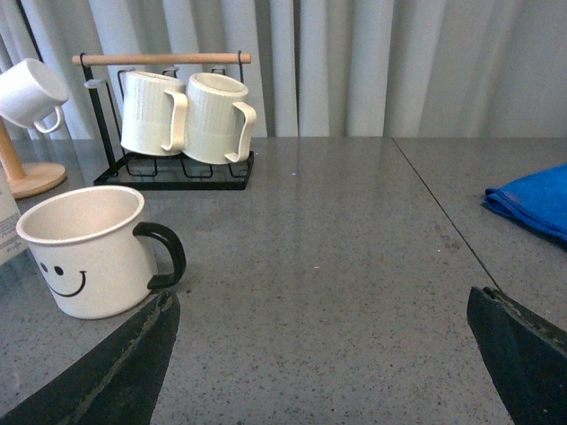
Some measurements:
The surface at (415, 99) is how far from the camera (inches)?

The depth is 27.5 in.

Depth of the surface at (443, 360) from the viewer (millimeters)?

I'd estimate 262 mm.

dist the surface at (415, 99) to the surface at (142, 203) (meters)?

That's roughly 0.590 m.

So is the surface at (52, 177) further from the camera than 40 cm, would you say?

Yes

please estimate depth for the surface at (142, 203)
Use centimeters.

Depth: 30.0 cm.

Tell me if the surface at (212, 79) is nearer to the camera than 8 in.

No

